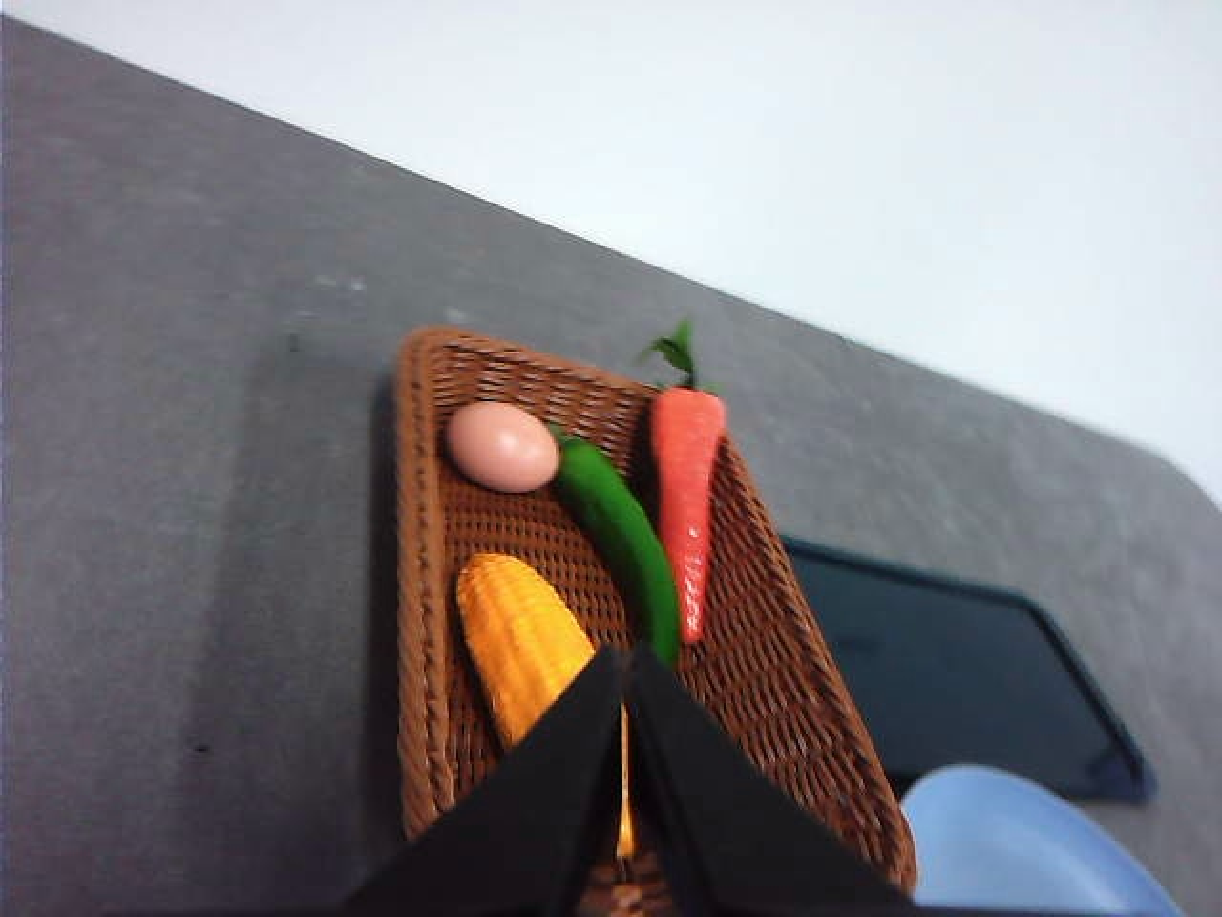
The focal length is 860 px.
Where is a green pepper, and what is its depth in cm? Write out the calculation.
Location: (621, 539)
Edges: (598, 552), (649, 523)
Apparent size = √((649 − 598)² + (552 − 523)²) = 59 px
True size ≈ 3.1 cm
Distance = focal length × true size ÷ apparent size = 860 × 3.1 ÷ 59 = 45.2 cm
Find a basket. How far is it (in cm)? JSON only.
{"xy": [430, 574], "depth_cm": 31.9}
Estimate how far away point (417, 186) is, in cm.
70.4
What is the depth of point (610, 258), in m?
0.78
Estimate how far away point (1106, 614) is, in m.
0.71
